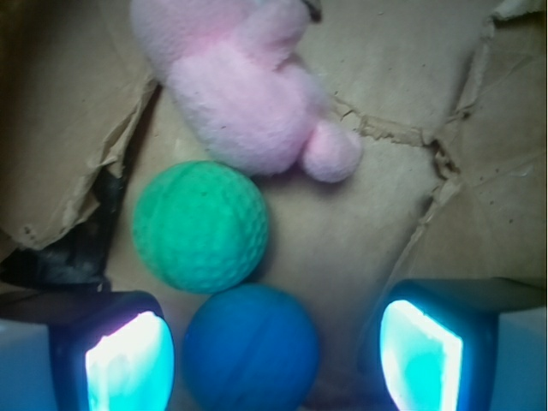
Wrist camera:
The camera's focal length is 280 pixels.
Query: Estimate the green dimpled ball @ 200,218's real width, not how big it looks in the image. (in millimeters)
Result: Around 41 millimeters, I'd say.
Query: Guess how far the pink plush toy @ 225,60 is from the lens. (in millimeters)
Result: Approximately 67 millimeters.
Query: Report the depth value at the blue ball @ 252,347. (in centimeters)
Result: I'd say 7.5 centimeters.
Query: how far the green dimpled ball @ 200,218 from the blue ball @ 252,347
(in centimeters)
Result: Around 3.7 centimeters, point to point.
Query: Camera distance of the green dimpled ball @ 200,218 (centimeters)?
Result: The camera is 7.8 centimeters from the green dimpled ball @ 200,218.
